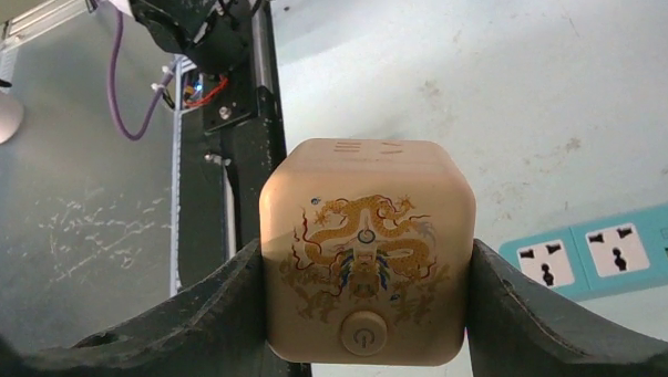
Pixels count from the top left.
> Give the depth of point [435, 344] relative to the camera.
12.7 cm
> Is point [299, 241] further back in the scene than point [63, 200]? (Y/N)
N
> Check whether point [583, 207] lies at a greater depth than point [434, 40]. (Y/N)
N
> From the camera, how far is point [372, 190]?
11.9 cm
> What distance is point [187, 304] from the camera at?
9.8 cm
